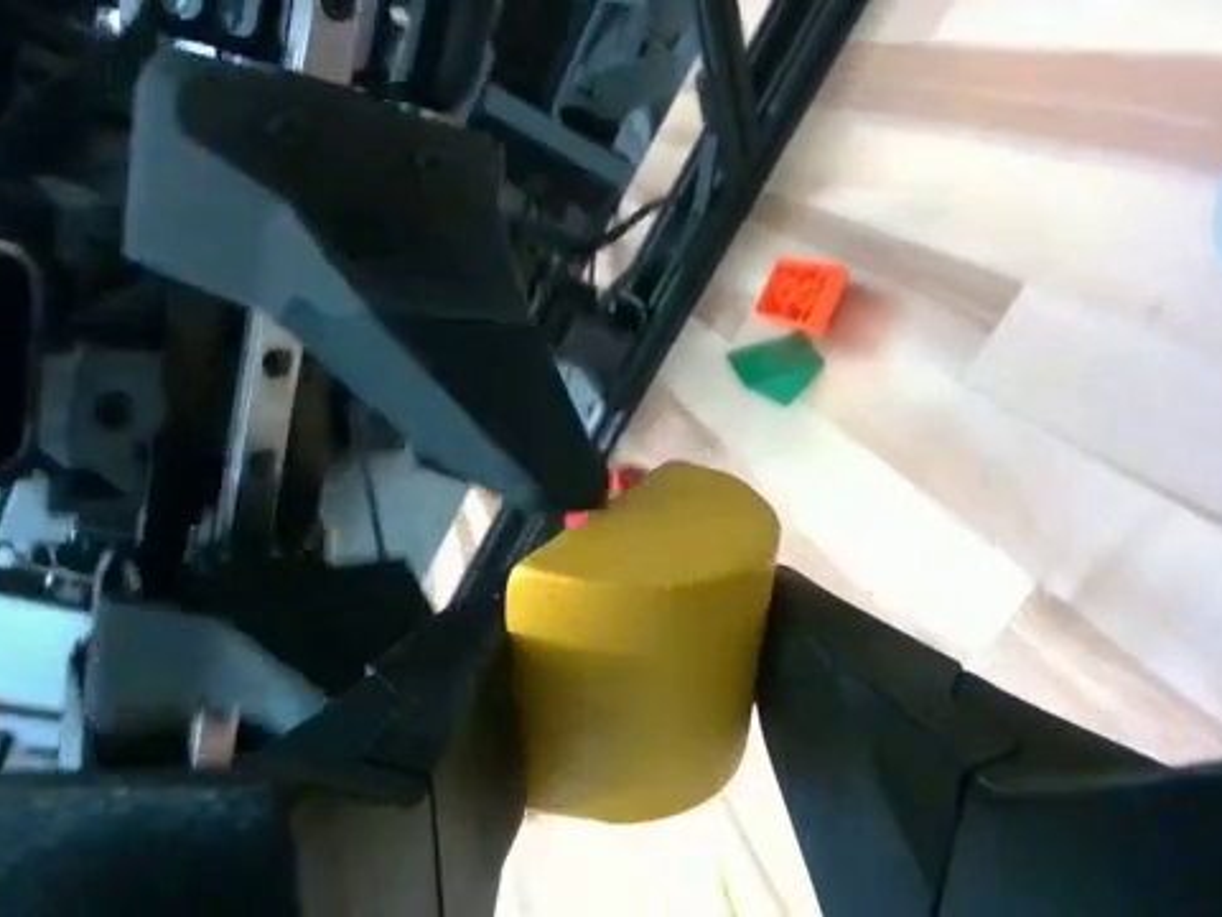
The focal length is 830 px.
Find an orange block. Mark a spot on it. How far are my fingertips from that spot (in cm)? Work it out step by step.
Where the fingertips would meet: at (631, 610), depth ≈ 11.0 cm
Orange block: at (805, 291), depth ≈ 40.1 cm
Ahead = object depth - fingertip depth = 40.1 - 11.0 = 29.1 cm
Right of the fingertips ≈ 11.2 cm
Down from the fingertips ≈ -10.4 cm
Straight-line distance = √(ahead² + right² + down²) = √(29.1² + 11.2² + (-10.4)²) = 32.9 cm
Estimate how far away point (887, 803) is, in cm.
6.9
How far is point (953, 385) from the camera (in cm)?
32.8
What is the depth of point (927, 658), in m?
0.077
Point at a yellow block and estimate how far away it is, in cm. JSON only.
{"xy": [640, 594], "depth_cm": 8.1}
